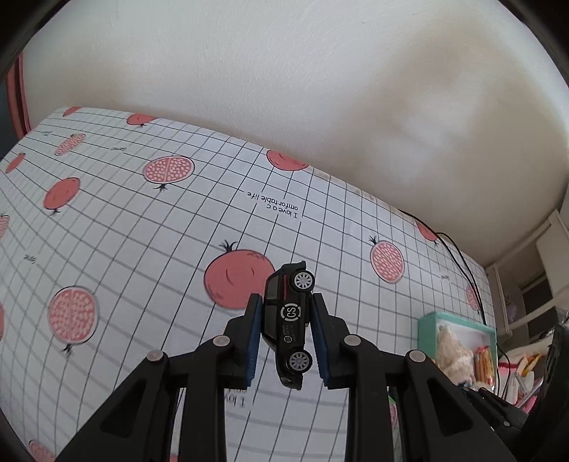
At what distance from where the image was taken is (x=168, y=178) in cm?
24.3

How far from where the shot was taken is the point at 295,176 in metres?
0.312

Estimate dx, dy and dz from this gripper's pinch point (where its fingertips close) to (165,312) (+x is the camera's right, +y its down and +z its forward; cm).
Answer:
(-10.5, 2.5, 3.7)

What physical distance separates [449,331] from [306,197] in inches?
10.66

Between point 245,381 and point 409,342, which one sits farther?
point 409,342

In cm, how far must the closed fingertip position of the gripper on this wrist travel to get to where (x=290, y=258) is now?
10.8

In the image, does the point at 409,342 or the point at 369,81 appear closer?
the point at 409,342

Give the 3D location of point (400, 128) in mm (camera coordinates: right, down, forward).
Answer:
(202, -201, 302)

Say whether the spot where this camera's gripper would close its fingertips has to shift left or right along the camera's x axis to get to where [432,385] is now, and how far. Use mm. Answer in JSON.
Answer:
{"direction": "right", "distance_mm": 49}

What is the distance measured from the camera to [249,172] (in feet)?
0.951

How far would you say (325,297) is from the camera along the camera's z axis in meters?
0.224

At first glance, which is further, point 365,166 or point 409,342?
point 365,166

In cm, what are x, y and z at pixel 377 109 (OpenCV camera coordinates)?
(15.6, -22.5, 29.0)

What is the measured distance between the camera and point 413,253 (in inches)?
12.15

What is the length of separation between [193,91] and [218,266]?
0.359m

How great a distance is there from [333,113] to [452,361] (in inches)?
16.01

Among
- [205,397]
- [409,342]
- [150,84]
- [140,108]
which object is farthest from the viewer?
[140,108]

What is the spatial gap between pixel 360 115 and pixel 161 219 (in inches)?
13.38

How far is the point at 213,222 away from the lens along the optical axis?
231 millimetres

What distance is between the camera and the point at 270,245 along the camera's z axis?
23.7cm

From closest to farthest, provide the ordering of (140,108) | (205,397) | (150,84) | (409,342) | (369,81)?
(205,397) < (409,342) < (369,81) < (150,84) < (140,108)

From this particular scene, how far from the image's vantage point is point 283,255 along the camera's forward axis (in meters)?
0.236

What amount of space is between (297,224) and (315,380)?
0.580 ft

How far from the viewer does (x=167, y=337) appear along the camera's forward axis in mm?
157

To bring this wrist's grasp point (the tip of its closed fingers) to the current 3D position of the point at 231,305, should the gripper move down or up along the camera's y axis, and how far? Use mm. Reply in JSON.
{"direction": "down", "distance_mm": 20}

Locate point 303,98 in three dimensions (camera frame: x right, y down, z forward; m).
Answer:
(0.034, -0.248, 0.310)

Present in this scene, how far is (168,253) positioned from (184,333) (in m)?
0.081
